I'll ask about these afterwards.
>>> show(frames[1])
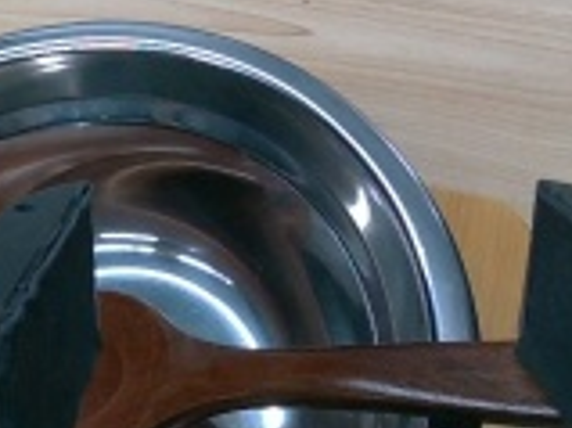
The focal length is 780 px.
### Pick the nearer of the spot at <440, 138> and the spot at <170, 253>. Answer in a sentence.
Comparing how far the spot at <440, 138> and the spot at <170, 253> are from the camera, the nearer is the spot at <170, 253>.

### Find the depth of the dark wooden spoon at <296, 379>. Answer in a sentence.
The dark wooden spoon at <296, 379> has a depth from the camera of 4.3 inches.

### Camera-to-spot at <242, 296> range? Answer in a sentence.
Relative to the camera, the spot at <242, 296> sits at a depth of 6.6 inches.

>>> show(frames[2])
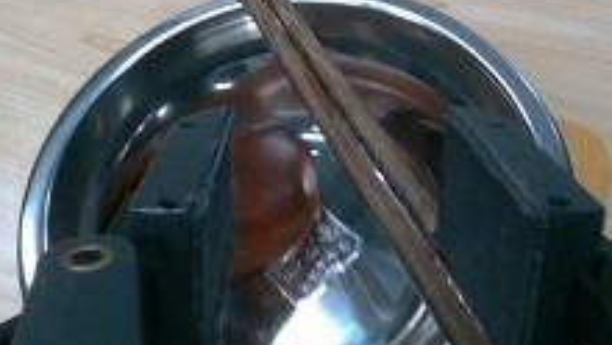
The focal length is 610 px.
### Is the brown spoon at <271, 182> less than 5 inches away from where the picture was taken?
no

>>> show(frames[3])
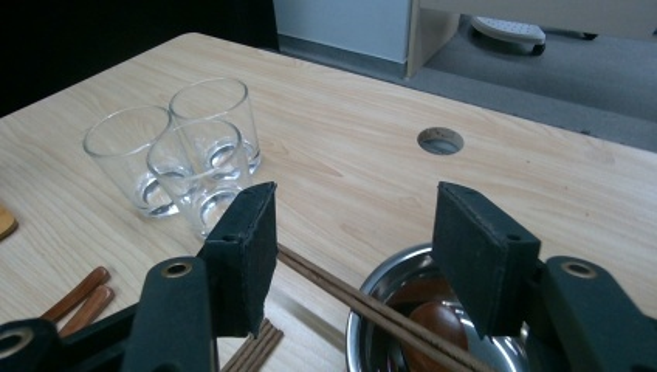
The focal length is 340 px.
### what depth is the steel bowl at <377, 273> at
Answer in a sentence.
The steel bowl at <377, 273> appears at a camera distance of 8.3 inches.

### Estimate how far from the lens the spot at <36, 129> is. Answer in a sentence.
In this image, the depth of the spot at <36, 129> is roughly 17.9 inches.

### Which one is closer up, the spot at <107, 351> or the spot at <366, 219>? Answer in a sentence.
Of the spot at <107, 351> and the spot at <366, 219>, nearest the camera position is the spot at <107, 351>.

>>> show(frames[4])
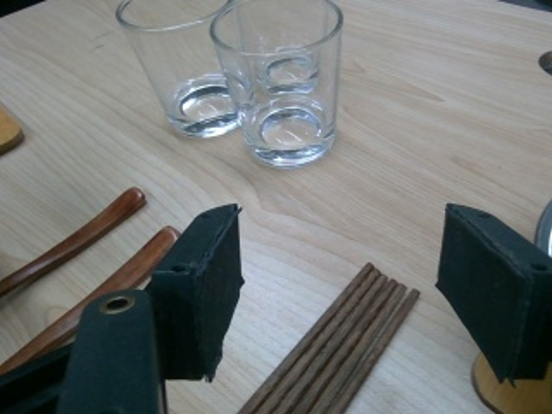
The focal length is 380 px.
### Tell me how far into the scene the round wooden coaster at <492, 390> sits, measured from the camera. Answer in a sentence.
The round wooden coaster at <492, 390> is at a depth of 5.9 inches.

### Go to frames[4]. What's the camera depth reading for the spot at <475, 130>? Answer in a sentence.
In camera coordinates, the spot at <475, 130> has a depth of 9.9 inches.

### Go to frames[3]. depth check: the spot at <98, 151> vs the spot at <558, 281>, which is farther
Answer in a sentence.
Given the spot at <98, 151> and the spot at <558, 281>, the farther one from the lens is the spot at <98, 151>.

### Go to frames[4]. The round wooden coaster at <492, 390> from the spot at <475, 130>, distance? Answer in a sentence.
The spot at <475, 130> lies at a distance from the round wooden coaster at <492, 390> of about 6.8 inches.

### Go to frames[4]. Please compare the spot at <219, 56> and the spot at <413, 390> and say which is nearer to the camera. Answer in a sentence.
The spot at <219, 56> and the spot at <413, 390> differ in depth, and the closer of them is the spot at <413, 390>.

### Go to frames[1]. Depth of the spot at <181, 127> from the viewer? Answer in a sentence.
The picture puts the spot at <181, 127> at a depth of 6.3 inches.

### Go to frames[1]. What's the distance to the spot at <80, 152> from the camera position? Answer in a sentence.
The depth at the spot at <80, 152> is 6.5 inches.

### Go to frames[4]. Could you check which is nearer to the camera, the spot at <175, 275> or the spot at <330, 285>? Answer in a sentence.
Comparing how far the spot at <175, 275> and the spot at <330, 285> are from the camera, the nearer is the spot at <175, 275>.

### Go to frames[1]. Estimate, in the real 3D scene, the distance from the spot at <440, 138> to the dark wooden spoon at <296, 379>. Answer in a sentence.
From the spot at <440, 138> to the dark wooden spoon at <296, 379> it is 4.3 inches.

